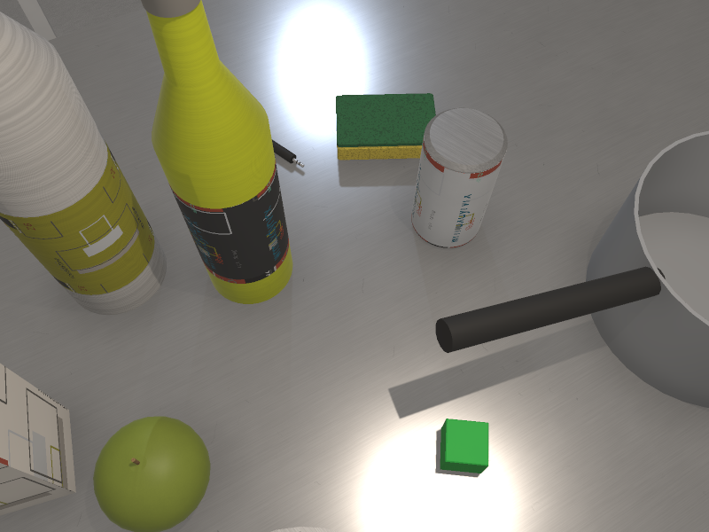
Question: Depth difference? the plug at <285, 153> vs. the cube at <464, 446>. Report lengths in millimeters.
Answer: 160 millimetres

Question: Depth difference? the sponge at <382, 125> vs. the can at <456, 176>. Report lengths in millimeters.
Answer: 136 millimetres

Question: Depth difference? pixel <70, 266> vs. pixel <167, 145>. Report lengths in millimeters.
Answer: 85 millimetres

